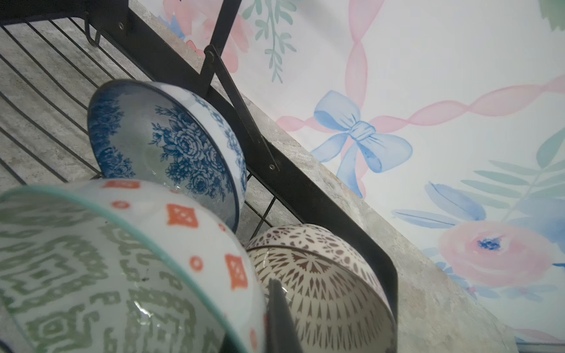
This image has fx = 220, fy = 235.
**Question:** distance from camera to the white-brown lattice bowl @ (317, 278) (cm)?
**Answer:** 19.9 centimeters

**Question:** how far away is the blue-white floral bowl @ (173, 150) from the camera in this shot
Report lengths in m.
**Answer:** 0.176 meters

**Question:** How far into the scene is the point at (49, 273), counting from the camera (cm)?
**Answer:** 9.1 centimeters

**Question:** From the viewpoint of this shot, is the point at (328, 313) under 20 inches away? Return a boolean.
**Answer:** true

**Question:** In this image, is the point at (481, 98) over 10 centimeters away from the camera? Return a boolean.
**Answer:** true

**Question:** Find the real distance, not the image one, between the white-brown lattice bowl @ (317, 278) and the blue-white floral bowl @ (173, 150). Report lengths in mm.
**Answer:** 163 millimeters

